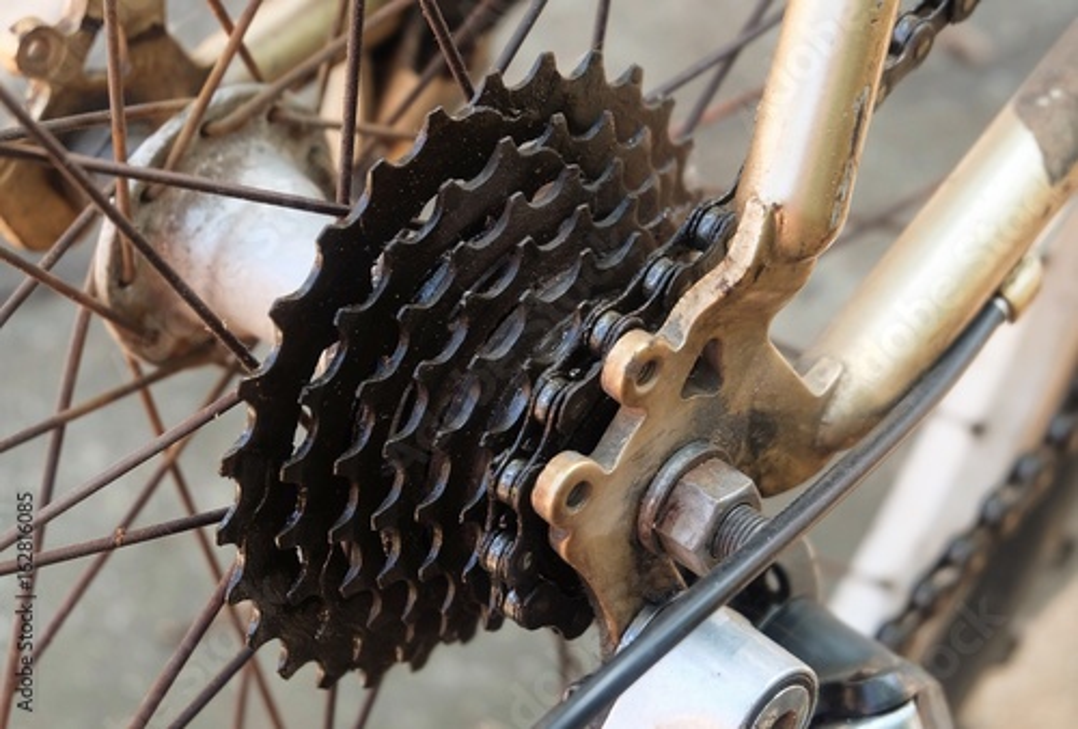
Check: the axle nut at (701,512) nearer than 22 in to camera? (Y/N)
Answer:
Y
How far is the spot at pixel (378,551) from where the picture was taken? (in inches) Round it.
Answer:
About 14 in
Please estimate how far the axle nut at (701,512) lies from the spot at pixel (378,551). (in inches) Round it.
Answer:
About 2 in
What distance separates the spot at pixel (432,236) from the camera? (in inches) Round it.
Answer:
About 13 in
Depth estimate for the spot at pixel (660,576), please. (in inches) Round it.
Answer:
About 14 in
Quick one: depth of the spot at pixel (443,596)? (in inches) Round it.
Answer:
About 15 in
